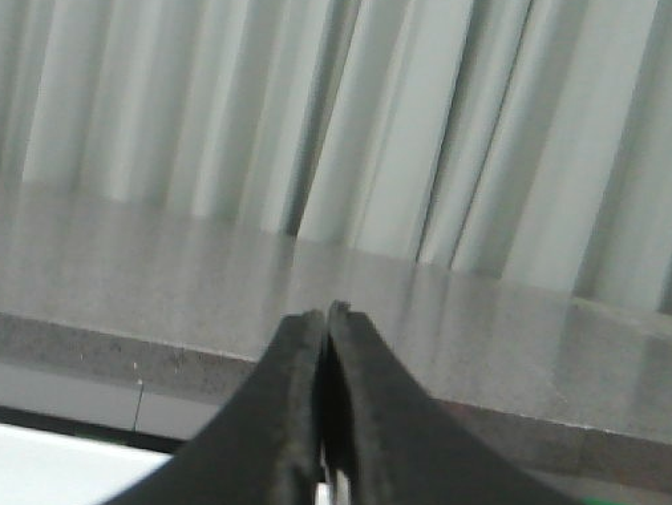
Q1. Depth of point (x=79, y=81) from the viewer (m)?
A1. 1.150

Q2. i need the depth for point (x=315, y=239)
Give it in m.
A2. 1.198

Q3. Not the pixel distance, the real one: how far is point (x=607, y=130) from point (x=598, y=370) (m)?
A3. 0.558

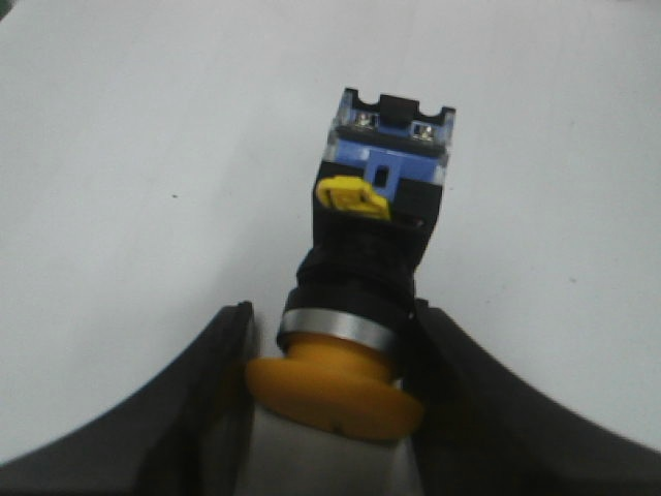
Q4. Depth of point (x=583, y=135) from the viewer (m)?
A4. 0.166

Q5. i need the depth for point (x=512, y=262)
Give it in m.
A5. 0.145

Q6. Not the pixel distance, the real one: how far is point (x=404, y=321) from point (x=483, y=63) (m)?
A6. 0.115

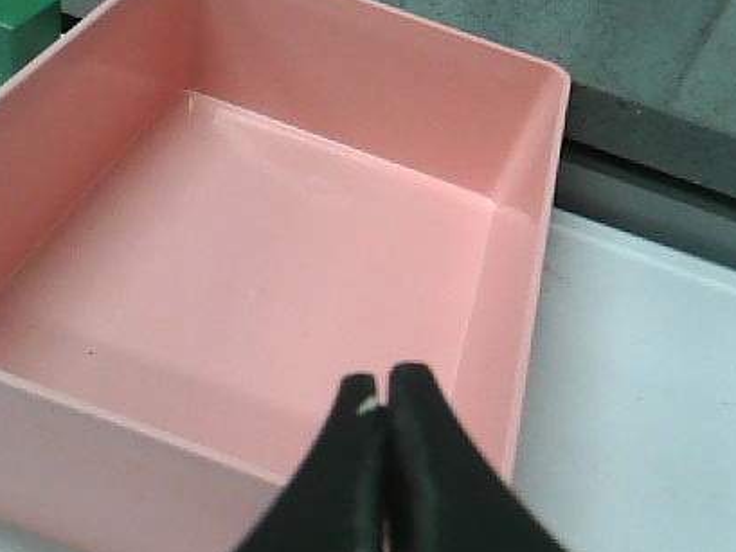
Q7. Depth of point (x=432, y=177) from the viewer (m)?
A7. 0.560

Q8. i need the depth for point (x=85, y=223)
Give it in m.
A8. 0.457

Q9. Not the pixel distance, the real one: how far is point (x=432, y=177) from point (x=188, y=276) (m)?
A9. 0.182

